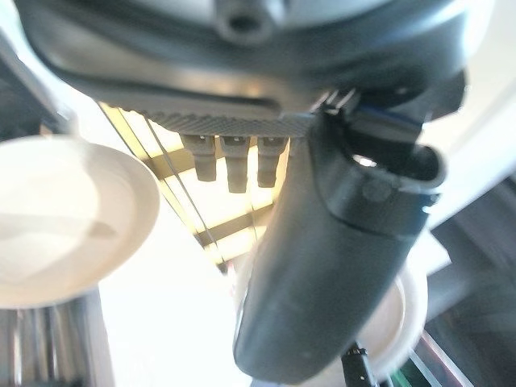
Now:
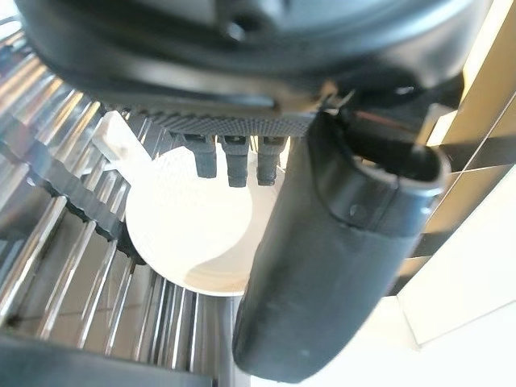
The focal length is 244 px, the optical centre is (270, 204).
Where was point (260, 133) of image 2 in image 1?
on the gripper
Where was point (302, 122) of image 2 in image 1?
on the gripper
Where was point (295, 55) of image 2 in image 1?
on the gripper
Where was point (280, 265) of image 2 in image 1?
on the gripper
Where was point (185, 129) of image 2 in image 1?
on the gripper
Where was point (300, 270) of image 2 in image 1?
on the gripper
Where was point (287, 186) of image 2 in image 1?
on the gripper
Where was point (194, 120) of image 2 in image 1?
on the gripper
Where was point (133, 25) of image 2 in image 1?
on the gripper
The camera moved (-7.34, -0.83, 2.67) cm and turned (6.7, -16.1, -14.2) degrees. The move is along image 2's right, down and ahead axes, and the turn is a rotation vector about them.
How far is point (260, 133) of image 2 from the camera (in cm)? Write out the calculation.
Match in image 1: it moves with the camera, so can't triangulate
Estimated depth ≈ 7.4 cm
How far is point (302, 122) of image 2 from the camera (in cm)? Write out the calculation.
Match in image 1: it moves with the camera, so can't triangulate
Estimated depth ≈ 6.2 cm
